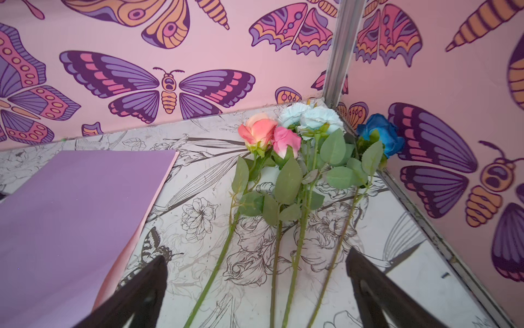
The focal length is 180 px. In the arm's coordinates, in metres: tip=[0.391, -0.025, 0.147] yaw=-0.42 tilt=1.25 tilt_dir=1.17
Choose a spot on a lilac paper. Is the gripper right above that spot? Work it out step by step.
Lilac paper: at (71, 216)
Going straight down, the gripper lands at: (264, 312)
Offset right in the picture: about -0.298 m
Offset up in the picture: about 0.117 m
Picture right, in the arm's axes = (cos(yaw), sin(yaw)) = (cos(-0.42), sin(-0.42)) = (0.913, -0.408)
Picture up, in the arm's axes = (-sin(yaw), cos(yaw)) = (0.408, 0.913)
Move = offset right * picture right + offset up * picture up = -0.298 * (0.913, -0.408) + 0.117 * (0.408, 0.913) = (-0.224, 0.228) m
Goal = tip + move = (0.391, -0.025) + (-0.224, 0.228) = (0.167, 0.203) m
Distance to move = sqrt((-0.224)^2 + 0.228^2) = 0.320 m
Lined up (within 0.02 m)? 0.320 >= 0.02, so no
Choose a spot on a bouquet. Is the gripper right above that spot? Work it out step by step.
Bouquet: at (303, 142)
Going straight down, the gripper lands at: (264, 312)
Offset right in the picture: about 0.081 m
Offset up in the picture: about 0.229 m
Picture right, in the arm's axes = (cos(yaw), sin(yaw)) = (cos(-0.42), sin(-0.42)) = (0.913, -0.408)
Picture up, in the arm's axes = (-sin(yaw), cos(yaw)) = (0.408, 0.913)
Move = offset right * picture right + offset up * picture up = 0.081 * (0.913, -0.408) + 0.229 * (0.408, 0.913) = (0.167, 0.176) m
Goal = tip + move = (0.391, -0.025) + (0.167, 0.176) = (0.558, 0.151) m
Distance to move = sqrt(0.167^2 + 0.176^2) = 0.243 m
Lined up (within 0.02 m)? 0.243 >= 0.02, so no
